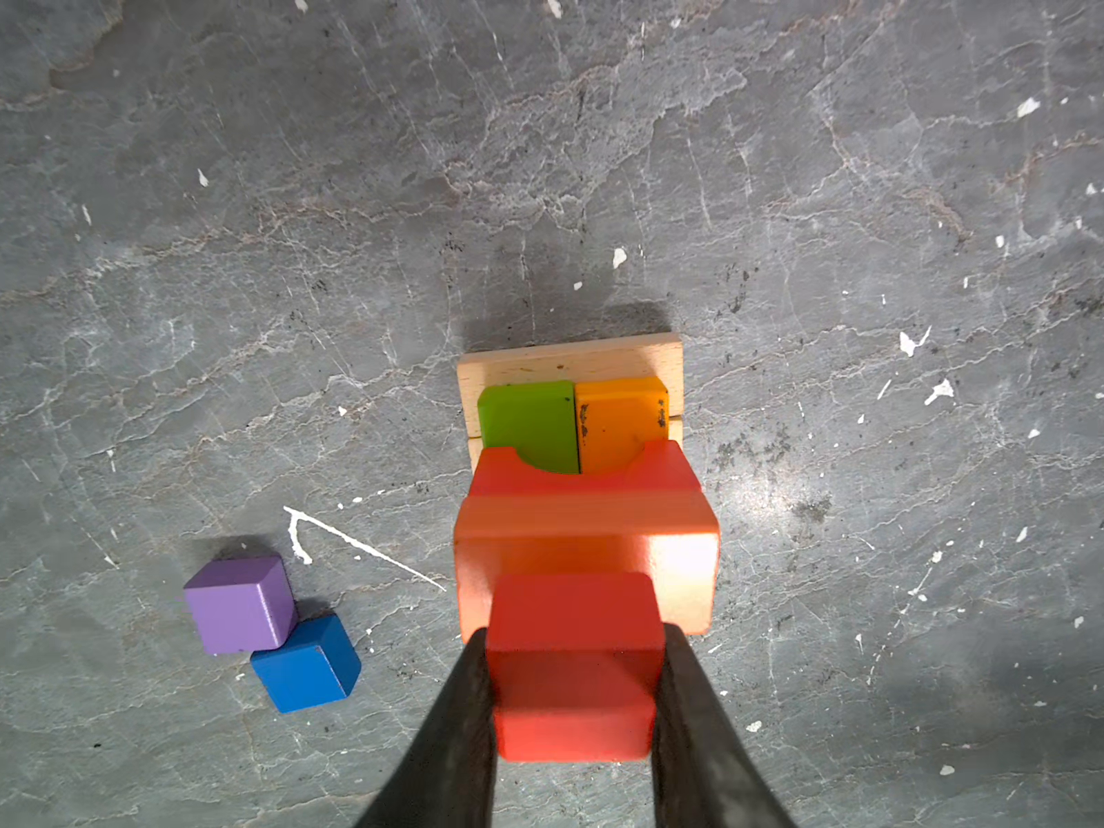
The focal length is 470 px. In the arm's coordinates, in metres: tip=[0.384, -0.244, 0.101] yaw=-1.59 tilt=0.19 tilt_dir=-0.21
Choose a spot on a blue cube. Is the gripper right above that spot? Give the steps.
Blue cube: at (310, 671)
Where the gripper would land: (573, 660)
Gap right in the image ≈ -0.103 m
Gap up in the image ≈ -0.078 m
Image right, in the arm's axes = (cos(yaw), sin(yaw)) = (cos(-1.59), sin(-1.59)) = (-0.019, -1.000)
Image up, in the arm's axes = (-sin(yaw), cos(yaw)) = (1.000, -0.019)
Move = gap right × image right + gap up × image up = -0.103 × (-0.019, -1.000) + (-0.078) × (1.000, -0.019) = (-0.076, 0.104) m
Goal = tip + move = (0.384, -0.244) + (-0.076, 0.104) = (0.308, -0.140) m
Distance to move = √((-0.076)² + 0.104²) = 0.129 m
Lined up (within 0.02 m)? 0.129 ≥ 0.02, so no
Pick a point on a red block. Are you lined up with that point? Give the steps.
Red block: at (576, 639)
Where the gripper would land: (573, 660)
Gap right in the image ≈ 0.000 m
Gap up in the image ≈ 0.014 m
Image right, in the arm's axes = (cos(yaw), sin(yaw)) = (cos(-1.59), sin(-1.59)) = (-0.019, -1.000)
Image up, in the arm's axes = (-sin(yaw), cos(yaw)) = (1.000, -0.019)
Move = gap right × image right + gap up × image up = 0.000 × (-0.019, -1.000) + 0.014 × (1.000, -0.019) = (0.014, 0.000) m
Goal = tip + move = (0.384, -0.244) + (0.014, 0.000) = (0.398, -0.244) m
Distance to move = √(0.014² + 0.000²) = 0.014 m
Lined up (within 0.02 m)? 0.014 < 0.02, so yes
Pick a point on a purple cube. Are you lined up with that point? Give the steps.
Purple cube: at (241, 596)
Where the gripper would land: (573, 660)
Gap right in the image ≈ -0.122 m
Gap up in the image ≈ -0.042 m, ignoring height (the point only appears above the landing spot because of the viewpoint)
Image right, in the arm's axes = (cos(yaw), sin(yaw)) = (cos(-1.59), sin(-1.59)) = (-0.019, -1.000)
Image up, in the arm's axes = (-sin(yaw), cos(yaw)) = (1.000, -0.019)
Move = gap right × image right + gap up × image up = -0.122 × (-0.019, -1.000) + (-0.042) × (1.000, -0.019) = (-0.040, 0.123) m
Goal = tip + move = (0.384, -0.244) + (-0.040, 0.123) = (0.344, -0.121) m
Distance to move = √((-0.040)² + 0.123²) = 0.129 m
Lined up (within 0.02 m)? 0.129 ≥ 0.02, so no
